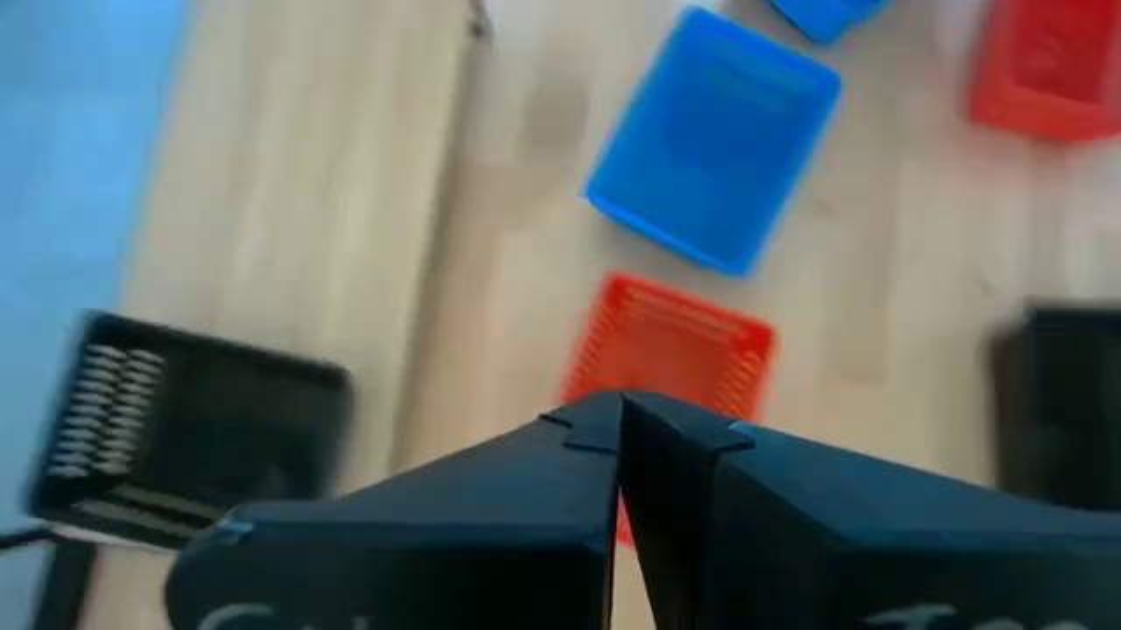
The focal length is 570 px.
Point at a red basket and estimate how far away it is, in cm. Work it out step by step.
Position in the image: (675, 347)
Edge pixels: (584, 334), (758, 392)
Apparent size = √((758 - 584)² + (392 - 334)²) = 183 px
Physical size ≈ 12.2 cm
Depth = focal length · physical size / apparent size = 570 · 12.2 / 183 = 38.0 cm
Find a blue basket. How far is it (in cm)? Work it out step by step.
Position in the image: (706, 154)
Edge pixels: (660, 243), (764, 38)
Apparent size = √((764 - 660)² + (243 - 38)²) = 230 px
Physical size ≈ 15.7 cm
Depth = focal length · physical size / apparent size = 570 · 15.7 / 230 = 38.9 cm
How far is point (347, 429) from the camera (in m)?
0.367
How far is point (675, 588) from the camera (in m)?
0.072
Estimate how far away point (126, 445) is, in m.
0.349
